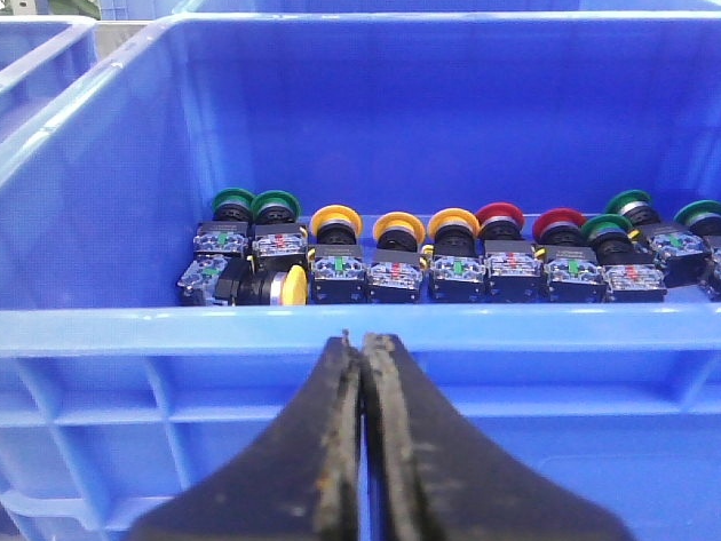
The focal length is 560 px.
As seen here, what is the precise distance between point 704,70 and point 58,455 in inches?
17.59

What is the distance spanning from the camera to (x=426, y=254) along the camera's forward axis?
0.385 meters

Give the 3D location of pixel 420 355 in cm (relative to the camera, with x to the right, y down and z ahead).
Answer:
(1.5, 2.2, 14.5)

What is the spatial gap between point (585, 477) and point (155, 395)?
13.3 cm

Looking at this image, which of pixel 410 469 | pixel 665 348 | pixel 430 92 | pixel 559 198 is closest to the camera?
pixel 410 469

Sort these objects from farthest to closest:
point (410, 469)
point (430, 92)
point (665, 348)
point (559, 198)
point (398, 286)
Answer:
point (559, 198), point (430, 92), point (398, 286), point (665, 348), point (410, 469)

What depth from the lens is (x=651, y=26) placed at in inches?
14.96

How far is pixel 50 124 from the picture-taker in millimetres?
229

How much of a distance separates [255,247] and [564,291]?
20.7 cm

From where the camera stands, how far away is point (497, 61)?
392mm

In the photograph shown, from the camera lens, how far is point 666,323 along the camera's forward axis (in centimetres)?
14.2

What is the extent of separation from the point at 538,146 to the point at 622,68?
76mm

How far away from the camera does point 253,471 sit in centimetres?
6.7

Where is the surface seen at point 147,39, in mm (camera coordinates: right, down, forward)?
(-126, -137, 331)

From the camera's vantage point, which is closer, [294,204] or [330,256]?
[330,256]

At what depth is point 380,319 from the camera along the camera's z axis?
0.143 m

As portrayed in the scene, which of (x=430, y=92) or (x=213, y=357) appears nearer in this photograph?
(x=213, y=357)

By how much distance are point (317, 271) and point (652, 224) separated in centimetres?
24.1

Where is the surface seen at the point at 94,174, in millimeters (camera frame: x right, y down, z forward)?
(-122, -44, 259)

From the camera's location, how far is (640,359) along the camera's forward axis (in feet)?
0.491

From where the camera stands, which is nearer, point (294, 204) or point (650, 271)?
point (650, 271)

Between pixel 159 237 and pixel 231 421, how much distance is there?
0.690ft

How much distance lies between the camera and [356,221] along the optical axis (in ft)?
1.349
